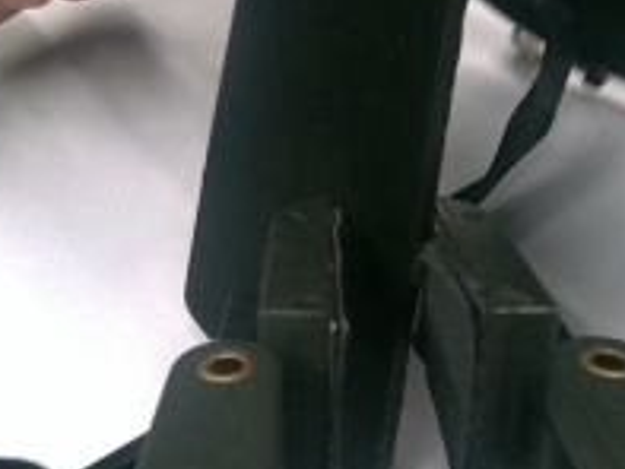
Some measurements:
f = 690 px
How far away does the thin black strap at x=518, y=118 sit from the point where this was shot? roughly 0.17 m
I'd like to know which is nearer the camera: point x=210, y=23 or point x=318, y=137. point x=318, y=137
Find the distance between point x=318, y=137 and the thin black strap at x=518, y=118. roughly 0.09 m
i need the depth for point x=369, y=194 roughly 0.09 m
